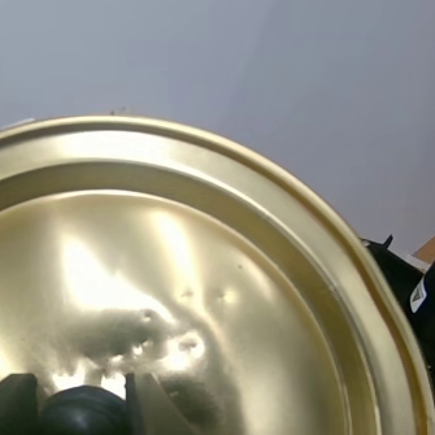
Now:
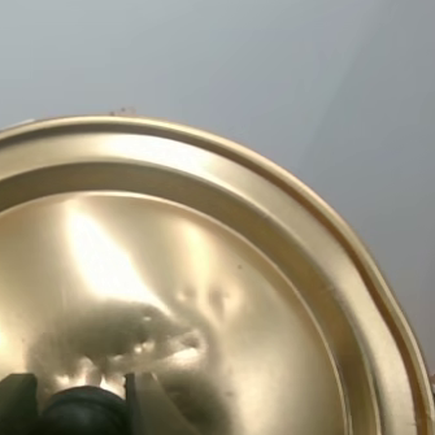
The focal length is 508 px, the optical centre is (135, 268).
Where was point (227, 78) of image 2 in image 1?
out of view
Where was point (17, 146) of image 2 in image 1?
moved
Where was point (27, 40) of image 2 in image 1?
out of view
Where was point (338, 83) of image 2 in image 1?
out of view
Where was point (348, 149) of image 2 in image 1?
out of view
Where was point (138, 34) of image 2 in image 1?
out of view
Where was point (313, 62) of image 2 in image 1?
out of view
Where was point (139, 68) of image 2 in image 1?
out of view
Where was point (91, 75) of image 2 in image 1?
out of view
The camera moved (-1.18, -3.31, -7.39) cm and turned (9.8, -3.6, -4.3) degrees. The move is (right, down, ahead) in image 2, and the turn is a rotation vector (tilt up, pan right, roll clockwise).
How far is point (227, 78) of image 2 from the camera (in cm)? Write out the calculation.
Same point in image 1: out of view, so can't triangulate
Depth ≈ 46.5 cm
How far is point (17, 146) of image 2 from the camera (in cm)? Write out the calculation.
Same point in image 1: it moved, so can't triangulate
Depth ≈ 14.5 cm
